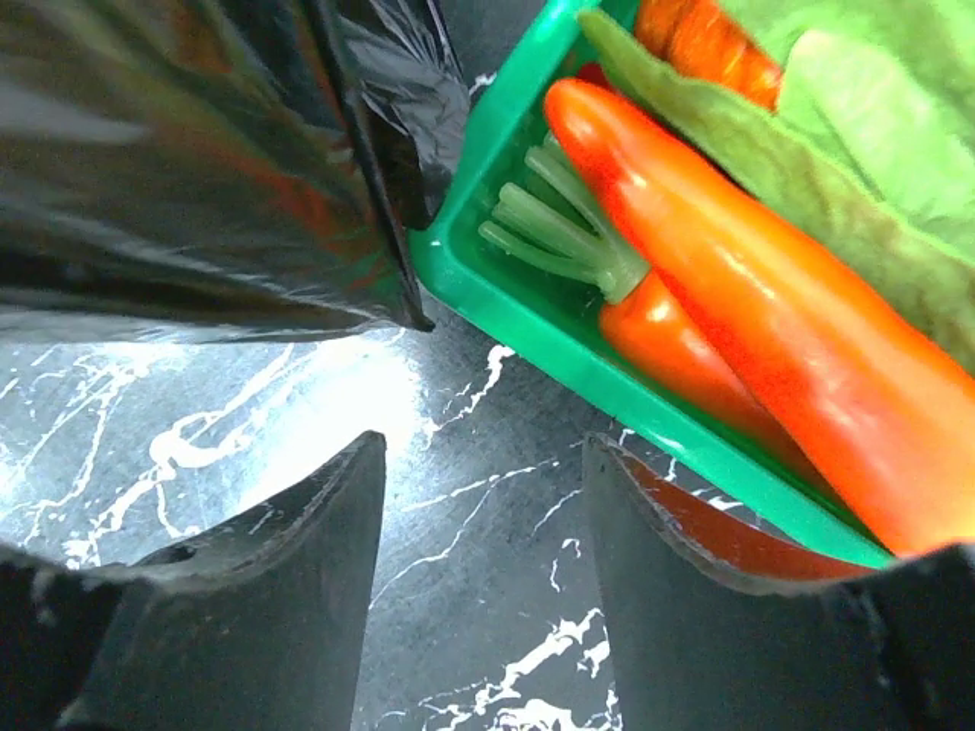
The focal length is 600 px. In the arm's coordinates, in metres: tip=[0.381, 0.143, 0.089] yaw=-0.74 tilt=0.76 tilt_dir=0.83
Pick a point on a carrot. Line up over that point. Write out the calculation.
Carrot: at (875, 402)
Where the gripper would land: (488, 402)
Offset right in the picture: about 0.096 m
Offset up in the picture: about 0.012 m
Picture right, in the arm's axes = (cos(yaw), sin(yaw)) = (cos(-0.74), sin(-0.74)) = (0.738, -0.674)
Picture up, in the arm's axes = (-sin(yaw), cos(yaw)) = (0.674, 0.738)
Move = offset right * picture right + offset up * picture up = 0.096 * (0.738, -0.674) + 0.012 * (0.674, 0.738) = (0.079, -0.056) m
Target = tip + move = (0.381, 0.143) + (0.079, -0.056) = (0.460, 0.087) m
Length of the move = sqrt(0.079^2 + (-0.056)^2) = 0.097 m
Lined up before the move (within 0.02 m)? 0.097 >= 0.02, so no
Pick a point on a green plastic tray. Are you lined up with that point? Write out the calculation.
Green plastic tray: at (540, 312)
Where the gripper would land: (488, 402)
Offset right in the picture: about 0.015 m
Offset up in the picture: about 0.034 m
Picture right, in the arm's axes = (cos(yaw), sin(yaw)) = (cos(-0.74), sin(-0.74)) = (0.738, -0.674)
Picture up, in the arm's axes = (-sin(yaw), cos(yaw)) = (0.674, 0.738)
Move = offset right * picture right + offset up * picture up = 0.015 * (0.738, -0.674) + 0.034 * (0.674, 0.738) = (0.034, 0.015) m
Target = tip + move = (0.381, 0.143) + (0.034, 0.015) = (0.415, 0.158) m
Length of the move = sqrt(0.034^2 + 0.015^2) = 0.037 m
Lined up (within 0.02 m)? 0.037 >= 0.02, so no
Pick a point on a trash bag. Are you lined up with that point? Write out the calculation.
Trash bag: at (259, 175)
Where the gripper would land: (488, 402)
Offset right in the picture: about -0.034 m
Offset up in the picture: about 0.056 m
Picture right, in the arm's axes = (cos(yaw), sin(yaw)) = (cos(-0.74), sin(-0.74)) = (0.738, -0.674)
Picture up, in the arm's axes = (-sin(yaw), cos(yaw)) = (0.674, 0.738)
Move = offset right * picture right + offset up * picture up = -0.034 * (0.738, -0.674) + 0.056 * (0.674, 0.738) = (0.013, 0.064) m
Target = tip + move = (0.381, 0.143) + (0.013, 0.064) = (0.394, 0.207) m
Length of the move = sqrt(0.013^2 + 0.064^2) = 0.065 m
Lined up (within 0.02 m)? 0.065 >= 0.02, so no
